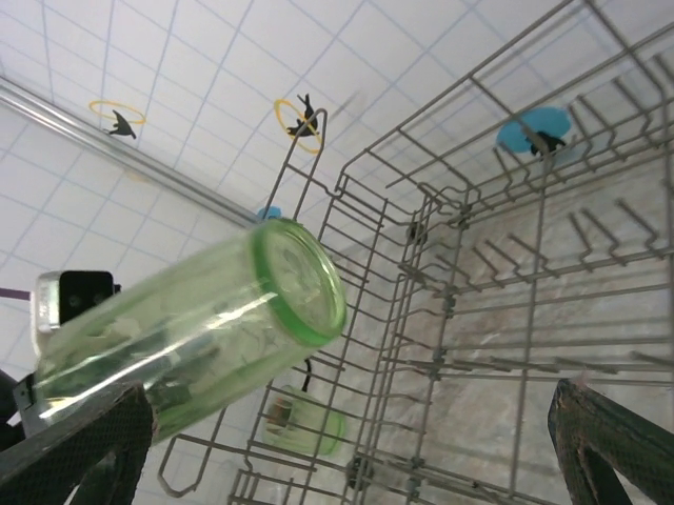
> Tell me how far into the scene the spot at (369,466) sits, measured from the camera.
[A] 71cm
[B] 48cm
B
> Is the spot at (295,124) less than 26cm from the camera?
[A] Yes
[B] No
B
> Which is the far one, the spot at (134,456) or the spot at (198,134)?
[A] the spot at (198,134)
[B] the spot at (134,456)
A
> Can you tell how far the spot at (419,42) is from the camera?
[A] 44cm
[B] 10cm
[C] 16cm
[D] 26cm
A
